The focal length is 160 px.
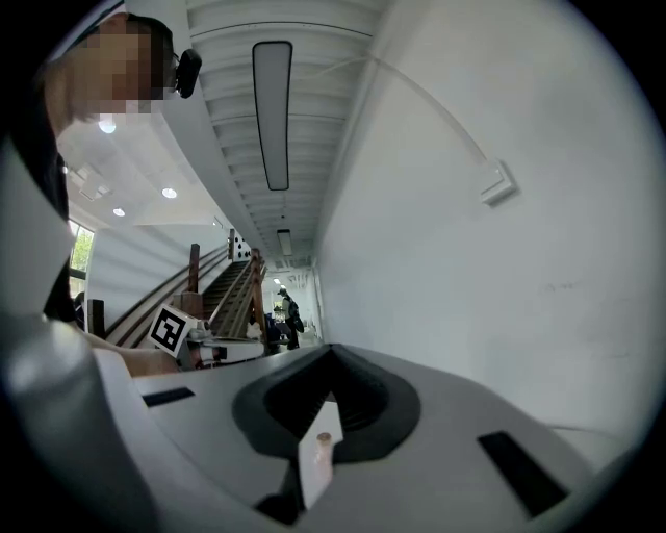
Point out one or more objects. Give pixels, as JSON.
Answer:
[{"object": "bottle", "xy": [324, 448]}]

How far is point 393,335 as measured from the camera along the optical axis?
781 mm

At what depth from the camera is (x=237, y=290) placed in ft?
7.469

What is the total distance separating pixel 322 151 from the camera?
1454 millimetres

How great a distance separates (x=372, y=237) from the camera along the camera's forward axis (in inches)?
37.57

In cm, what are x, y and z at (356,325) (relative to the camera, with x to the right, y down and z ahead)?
(19.5, 53.9, 136.1)

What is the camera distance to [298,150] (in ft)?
4.573

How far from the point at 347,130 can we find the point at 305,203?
4.430 ft

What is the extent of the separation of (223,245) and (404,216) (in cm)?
543.5

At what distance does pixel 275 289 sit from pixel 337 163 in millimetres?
4462

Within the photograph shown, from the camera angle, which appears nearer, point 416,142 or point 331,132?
point 416,142

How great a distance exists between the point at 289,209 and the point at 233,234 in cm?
391.7

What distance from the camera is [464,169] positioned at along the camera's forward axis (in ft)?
1.088

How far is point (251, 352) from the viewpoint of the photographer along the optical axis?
235mm

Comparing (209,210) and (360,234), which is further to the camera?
(209,210)

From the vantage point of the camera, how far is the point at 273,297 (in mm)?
4857

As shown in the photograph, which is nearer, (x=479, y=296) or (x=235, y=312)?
(x=479, y=296)

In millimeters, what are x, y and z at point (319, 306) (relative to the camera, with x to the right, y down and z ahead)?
(-359, 997, 3743)
